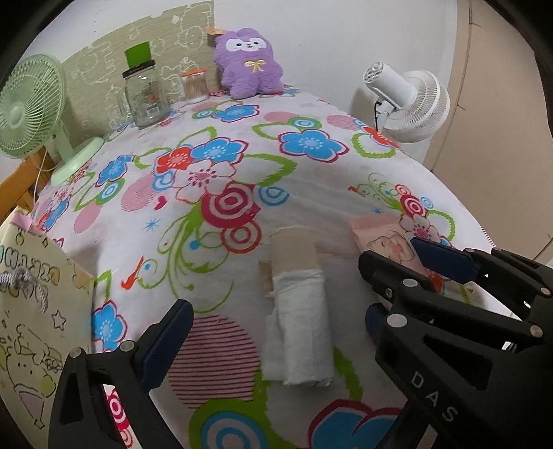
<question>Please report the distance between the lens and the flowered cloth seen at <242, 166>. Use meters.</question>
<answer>0.206</answer>
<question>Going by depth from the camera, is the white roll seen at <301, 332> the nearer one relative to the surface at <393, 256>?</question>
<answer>Yep.</answer>
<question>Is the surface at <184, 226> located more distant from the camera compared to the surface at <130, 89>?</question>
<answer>Nope.</answer>
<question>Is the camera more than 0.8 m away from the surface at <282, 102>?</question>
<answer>Nope.</answer>
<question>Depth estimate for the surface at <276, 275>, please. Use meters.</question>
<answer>0.116</answer>
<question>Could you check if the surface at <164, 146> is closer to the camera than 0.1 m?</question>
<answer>Nope.</answer>
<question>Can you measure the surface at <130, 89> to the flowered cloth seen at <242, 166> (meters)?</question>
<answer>0.336</answer>
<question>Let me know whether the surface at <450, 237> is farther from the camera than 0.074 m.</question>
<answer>Yep.</answer>
